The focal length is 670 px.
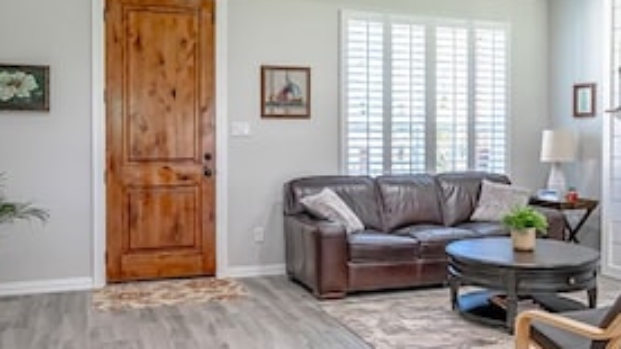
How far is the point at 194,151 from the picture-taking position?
19.3 feet

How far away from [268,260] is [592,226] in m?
3.17

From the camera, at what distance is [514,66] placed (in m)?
6.92

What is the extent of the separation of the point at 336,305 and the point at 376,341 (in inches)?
36.4

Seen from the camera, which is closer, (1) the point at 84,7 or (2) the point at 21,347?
(2) the point at 21,347

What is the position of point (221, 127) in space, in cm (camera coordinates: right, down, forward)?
(-77, -43, 594)

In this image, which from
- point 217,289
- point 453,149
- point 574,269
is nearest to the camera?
point 574,269

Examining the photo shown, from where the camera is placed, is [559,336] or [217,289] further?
[217,289]

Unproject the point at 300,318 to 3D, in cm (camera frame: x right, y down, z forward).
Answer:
(-6, 99, 472)

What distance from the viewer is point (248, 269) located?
6.11 metres

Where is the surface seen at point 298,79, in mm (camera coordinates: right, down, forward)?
(-105, -881, 6177)

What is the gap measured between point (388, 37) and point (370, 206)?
1.69m

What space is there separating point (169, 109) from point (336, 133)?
5.09 feet

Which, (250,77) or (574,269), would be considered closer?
(574,269)

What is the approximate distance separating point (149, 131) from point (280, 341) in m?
2.39

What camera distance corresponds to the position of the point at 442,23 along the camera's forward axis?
659cm

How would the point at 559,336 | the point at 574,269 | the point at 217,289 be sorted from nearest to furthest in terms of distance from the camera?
the point at 559,336 → the point at 574,269 → the point at 217,289

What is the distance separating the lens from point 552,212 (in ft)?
18.7

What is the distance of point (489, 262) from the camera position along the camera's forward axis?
4141 mm

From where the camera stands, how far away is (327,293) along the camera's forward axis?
520 centimetres

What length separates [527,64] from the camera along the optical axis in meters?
6.98

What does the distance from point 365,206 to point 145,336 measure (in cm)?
234

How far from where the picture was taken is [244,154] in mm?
6075
